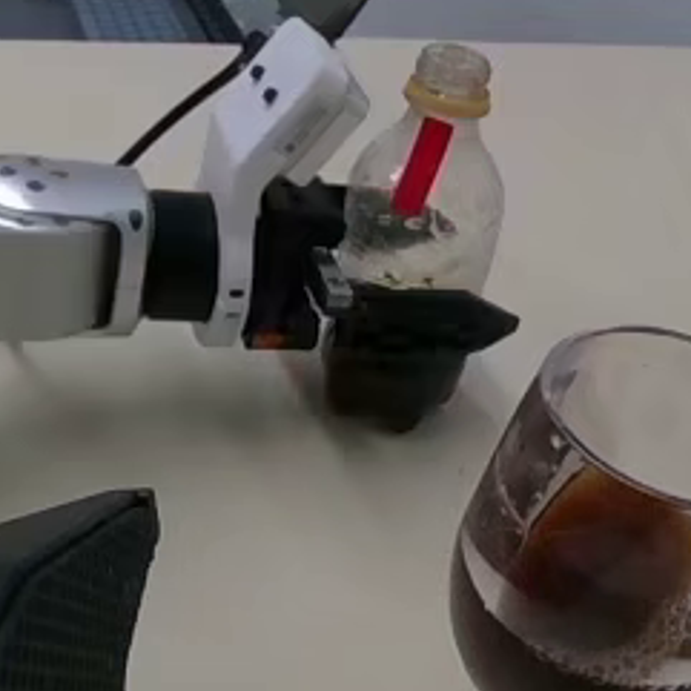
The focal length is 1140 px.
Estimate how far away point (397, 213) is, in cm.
42.1
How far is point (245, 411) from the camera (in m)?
0.464
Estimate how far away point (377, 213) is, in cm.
42.2
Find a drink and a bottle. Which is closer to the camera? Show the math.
Drink: pixel (586, 652), depth ~ 22.9 cm
Bottle: pixel (425, 193), depth ~ 42.1 cm
Depths: 22.9 < 42.1
Closer to the camera: drink
